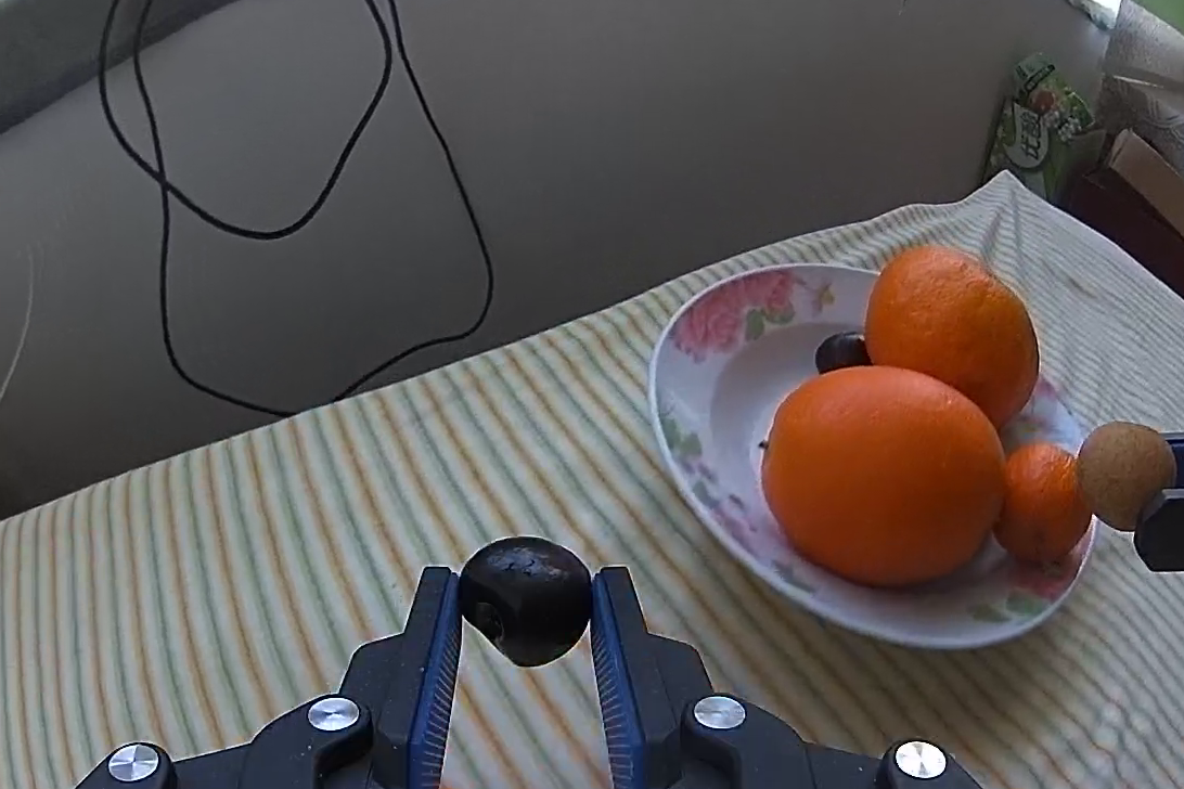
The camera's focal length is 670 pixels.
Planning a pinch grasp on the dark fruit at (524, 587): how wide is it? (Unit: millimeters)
I'd say 24 mm.
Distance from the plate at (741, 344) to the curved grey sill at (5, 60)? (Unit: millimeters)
Just about 406 mm.
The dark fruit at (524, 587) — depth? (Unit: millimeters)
Around 112 mm.
